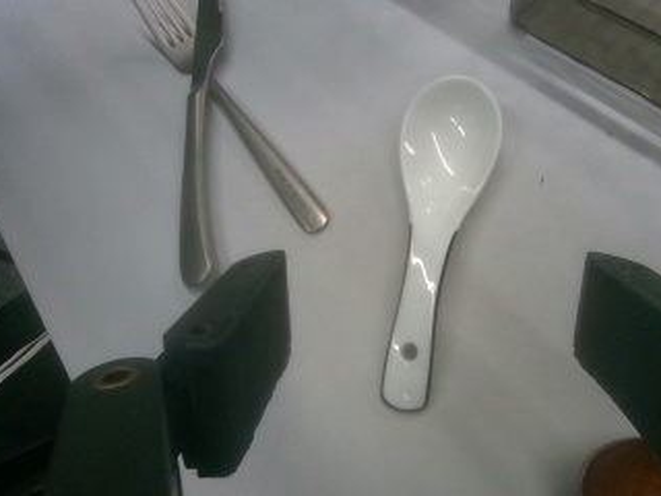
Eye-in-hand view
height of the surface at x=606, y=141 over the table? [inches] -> 0.0 inches
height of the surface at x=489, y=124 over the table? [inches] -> 0.6 inches
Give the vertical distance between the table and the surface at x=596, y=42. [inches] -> 0.7 inches
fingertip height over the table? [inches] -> 2.5 inches
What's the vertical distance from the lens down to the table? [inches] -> 6.7 inches
